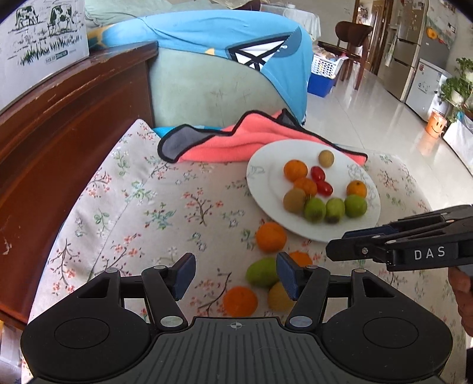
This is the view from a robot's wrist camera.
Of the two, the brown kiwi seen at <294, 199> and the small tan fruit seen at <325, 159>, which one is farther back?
small tan fruit
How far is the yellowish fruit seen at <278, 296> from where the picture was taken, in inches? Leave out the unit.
7.2
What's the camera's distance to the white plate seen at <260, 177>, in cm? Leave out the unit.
30.1
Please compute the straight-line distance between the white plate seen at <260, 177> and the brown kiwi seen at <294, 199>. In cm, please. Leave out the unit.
6.4
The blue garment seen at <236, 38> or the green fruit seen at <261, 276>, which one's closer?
green fruit
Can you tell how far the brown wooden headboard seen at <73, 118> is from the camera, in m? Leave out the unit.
0.195
